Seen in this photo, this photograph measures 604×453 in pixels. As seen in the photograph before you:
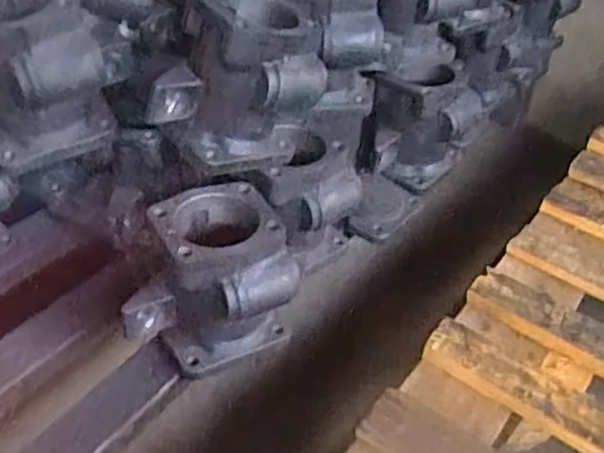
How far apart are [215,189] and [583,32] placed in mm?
1266

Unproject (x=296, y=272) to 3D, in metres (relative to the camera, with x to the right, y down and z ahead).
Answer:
(-0.005, 0.041, 0.667)

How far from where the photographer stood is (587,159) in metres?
1.022

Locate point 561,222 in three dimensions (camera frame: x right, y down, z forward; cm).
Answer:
(32.4, -0.6, 92.8)

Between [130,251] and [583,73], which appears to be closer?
[130,251]

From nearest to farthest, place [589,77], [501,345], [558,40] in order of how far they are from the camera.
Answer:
[501,345], [558,40], [589,77]

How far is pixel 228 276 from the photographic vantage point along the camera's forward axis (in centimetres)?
62.1

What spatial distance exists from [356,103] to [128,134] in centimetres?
24.1

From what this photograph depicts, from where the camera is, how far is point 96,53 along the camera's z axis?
0.634 meters

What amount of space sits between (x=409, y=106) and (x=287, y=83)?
0.825ft

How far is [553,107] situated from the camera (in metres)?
1.638

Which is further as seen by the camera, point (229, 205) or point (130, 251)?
point (130, 251)

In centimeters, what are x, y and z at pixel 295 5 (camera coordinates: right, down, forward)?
(-0.7, -20.8, 70.2)

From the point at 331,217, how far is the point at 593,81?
1.051 m

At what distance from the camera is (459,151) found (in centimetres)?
97.5

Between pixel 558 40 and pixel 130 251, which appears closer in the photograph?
pixel 130 251

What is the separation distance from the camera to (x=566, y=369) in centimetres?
74.9

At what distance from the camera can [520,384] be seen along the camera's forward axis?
2.307 feet

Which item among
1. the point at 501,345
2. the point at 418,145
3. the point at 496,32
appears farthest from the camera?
the point at 496,32

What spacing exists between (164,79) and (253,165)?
0.114 m

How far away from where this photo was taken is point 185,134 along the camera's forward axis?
2.252ft

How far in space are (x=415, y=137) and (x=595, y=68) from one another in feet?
2.940

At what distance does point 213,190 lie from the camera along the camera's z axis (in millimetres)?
677
